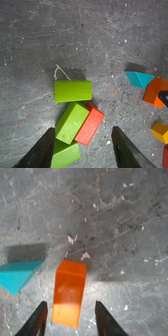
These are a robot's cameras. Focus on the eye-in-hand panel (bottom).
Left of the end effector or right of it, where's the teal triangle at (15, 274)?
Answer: Left
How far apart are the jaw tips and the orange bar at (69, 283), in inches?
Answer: 0.9 in
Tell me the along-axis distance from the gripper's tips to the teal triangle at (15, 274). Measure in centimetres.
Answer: 1.5 cm
